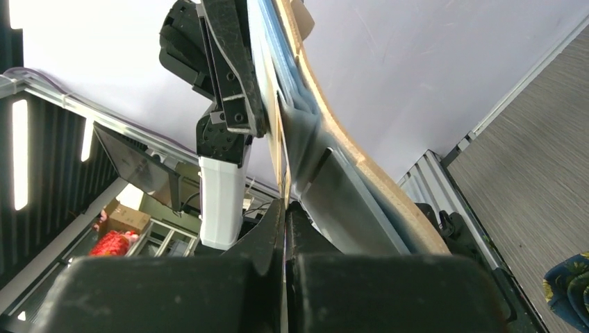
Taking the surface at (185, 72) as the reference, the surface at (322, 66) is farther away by 12.5 in.
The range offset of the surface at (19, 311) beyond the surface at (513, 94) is 96.9 in.
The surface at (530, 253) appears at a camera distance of 15.3 in.
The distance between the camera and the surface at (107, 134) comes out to 24.4 in.
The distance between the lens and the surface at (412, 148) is 28.1 in.
